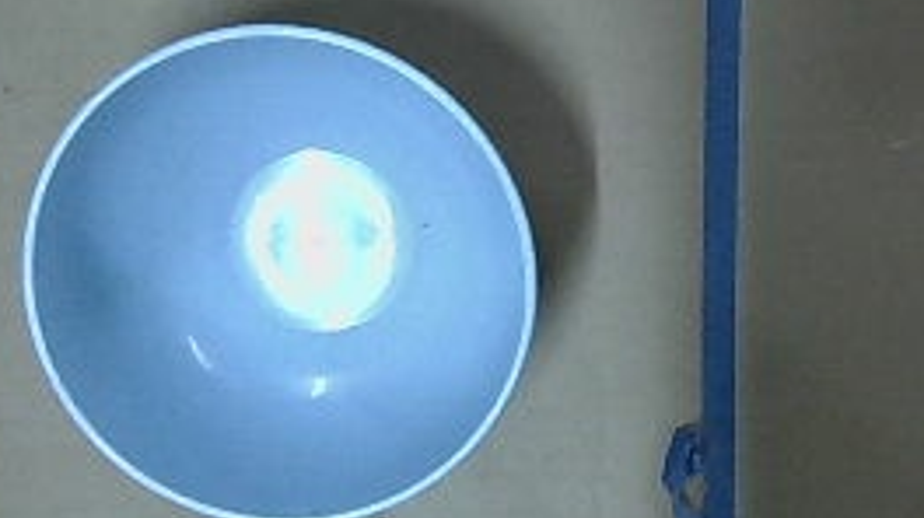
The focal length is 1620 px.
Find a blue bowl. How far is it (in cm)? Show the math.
Pixel: (281, 246)
Endpoints: (26, 276), (533, 276)
Span in the image = 533 - 26 = 507 px
True span: about 13.4 cm
Distance = focal length * true span / span in the image = 1620 * 13.4 / 507 = 42.8 cm
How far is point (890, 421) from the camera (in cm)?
48.6
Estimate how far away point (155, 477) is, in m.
0.44
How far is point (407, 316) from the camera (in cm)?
47.5
